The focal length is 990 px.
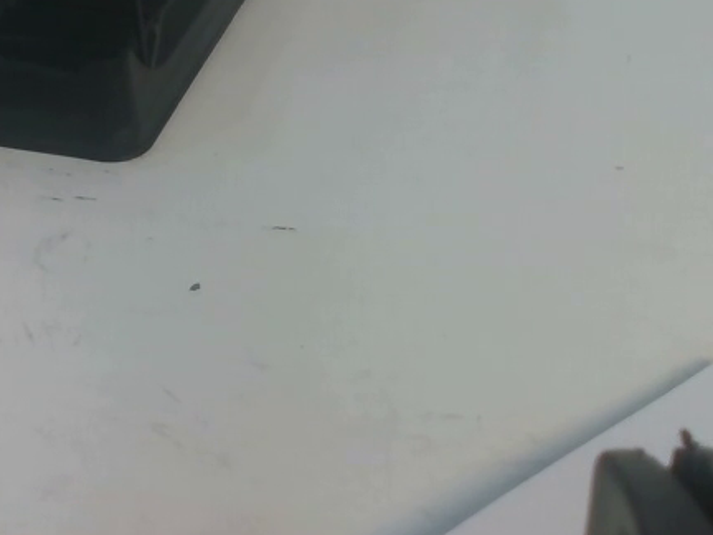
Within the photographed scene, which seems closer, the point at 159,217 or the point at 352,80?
the point at 159,217

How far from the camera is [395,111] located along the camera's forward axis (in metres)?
0.436

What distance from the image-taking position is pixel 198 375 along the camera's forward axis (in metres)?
0.303

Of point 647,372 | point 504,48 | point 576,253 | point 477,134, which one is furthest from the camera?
point 504,48

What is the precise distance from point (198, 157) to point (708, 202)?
195 millimetres

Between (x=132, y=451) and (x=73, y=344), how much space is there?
0.052 metres

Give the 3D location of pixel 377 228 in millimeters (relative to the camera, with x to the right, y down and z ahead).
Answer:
(7, -14, 367)

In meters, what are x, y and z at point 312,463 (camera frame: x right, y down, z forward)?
(-0.012, 0.055, 0.277)

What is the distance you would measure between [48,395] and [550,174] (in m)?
0.211

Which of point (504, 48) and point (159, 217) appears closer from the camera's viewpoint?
point (159, 217)

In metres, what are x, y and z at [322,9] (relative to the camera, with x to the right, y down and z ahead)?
(-0.018, -0.131, 0.518)

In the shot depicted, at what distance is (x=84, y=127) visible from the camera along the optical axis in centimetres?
39.5

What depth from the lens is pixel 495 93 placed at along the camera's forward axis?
450 mm

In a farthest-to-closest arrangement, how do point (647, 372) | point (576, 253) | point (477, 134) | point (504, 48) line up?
point (504, 48) > point (477, 134) > point (576, 253) > point (647, 372)

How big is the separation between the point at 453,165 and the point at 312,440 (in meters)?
0.157

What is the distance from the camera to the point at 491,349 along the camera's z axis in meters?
0.316

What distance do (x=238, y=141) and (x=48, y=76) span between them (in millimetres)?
79

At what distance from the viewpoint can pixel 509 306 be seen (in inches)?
13.14

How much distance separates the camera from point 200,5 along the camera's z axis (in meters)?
0.470

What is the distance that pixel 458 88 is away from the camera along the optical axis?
454 mm

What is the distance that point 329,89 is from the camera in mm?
450

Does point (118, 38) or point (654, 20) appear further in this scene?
point (654, 20)

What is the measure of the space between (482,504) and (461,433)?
0.087 ft
